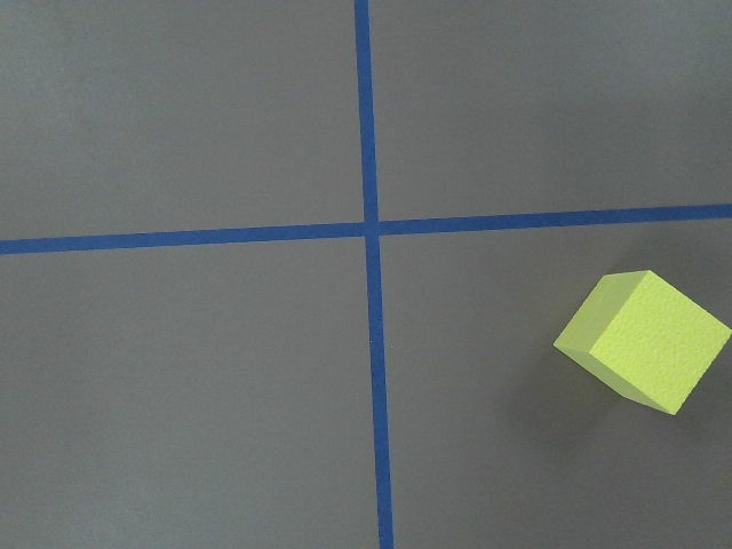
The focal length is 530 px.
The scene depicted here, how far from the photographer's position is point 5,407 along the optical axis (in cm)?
37.7

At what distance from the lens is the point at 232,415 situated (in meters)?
0.373

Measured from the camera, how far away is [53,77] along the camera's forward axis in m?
0.381

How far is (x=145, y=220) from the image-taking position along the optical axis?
377mm

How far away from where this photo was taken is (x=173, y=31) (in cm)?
38.0

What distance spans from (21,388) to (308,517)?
0.224m

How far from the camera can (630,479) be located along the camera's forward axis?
36.7 centimetres

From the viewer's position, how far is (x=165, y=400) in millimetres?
374

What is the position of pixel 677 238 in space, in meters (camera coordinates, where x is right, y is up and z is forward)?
(0.217, 0.027, 0.370)

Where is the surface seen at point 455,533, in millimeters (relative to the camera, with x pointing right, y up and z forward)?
(62, -178, 368)

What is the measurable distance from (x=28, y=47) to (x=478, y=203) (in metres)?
0.344

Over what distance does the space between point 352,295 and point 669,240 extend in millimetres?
224

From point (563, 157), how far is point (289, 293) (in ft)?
0.704

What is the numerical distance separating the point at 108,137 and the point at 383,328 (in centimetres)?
23.9

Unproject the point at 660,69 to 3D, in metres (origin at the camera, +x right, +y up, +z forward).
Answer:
(0.207, 0.146, 0.373)

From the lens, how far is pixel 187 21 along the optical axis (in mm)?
380

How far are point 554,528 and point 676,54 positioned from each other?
343 millimetres

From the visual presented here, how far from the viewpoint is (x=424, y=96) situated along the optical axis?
1.231 feet
